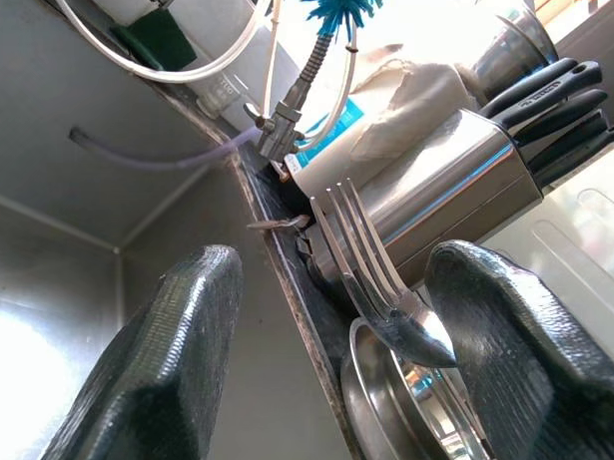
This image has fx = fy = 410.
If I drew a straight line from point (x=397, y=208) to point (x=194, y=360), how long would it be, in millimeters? ~364 mm.
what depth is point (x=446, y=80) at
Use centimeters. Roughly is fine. ~47 cm.
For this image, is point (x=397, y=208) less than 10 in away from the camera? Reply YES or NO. NO.
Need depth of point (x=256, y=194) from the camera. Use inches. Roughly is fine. ~18 in.
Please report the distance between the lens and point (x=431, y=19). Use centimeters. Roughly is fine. ~54 cm.
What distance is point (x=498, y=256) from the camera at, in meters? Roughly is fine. ~0.08 m.
